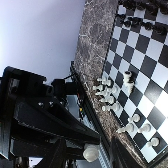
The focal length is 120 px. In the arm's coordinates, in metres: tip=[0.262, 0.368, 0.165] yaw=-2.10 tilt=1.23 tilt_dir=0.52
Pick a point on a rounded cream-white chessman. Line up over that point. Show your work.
Rounded cream-white chessman: pixel (91, 152)
Going straight down, the gripper lands at: (92, 143)
Offset right in the image ≈ 0.006 m
Offset up in the image ≈ -0.005 m
Image right, in the arm's axes = (cos(yaw), sin(yaw)) = (cos(-2.10), sin(-2.10)) = (-0.505, -0.863)
Image up, in the arm's axes = (-sin(yaw), cos(yaw)) = (0.863, -0.505)
Move = offset right × image right + offset up × image up = 0.006 × (-0.505, -0.863) + (-0.005) × (0.863, -0.505) = (-0.007, -0.003) m
New position = tip + move = (0.262, 0.368) + (-0.007, -0.003) = (0.255, 0.365) m
Length of the move = √((-0.007)² + (-0.003)²) = 0.008 m
Lined up already (within 0.02 m)? 0.008 < 0.02, so yes
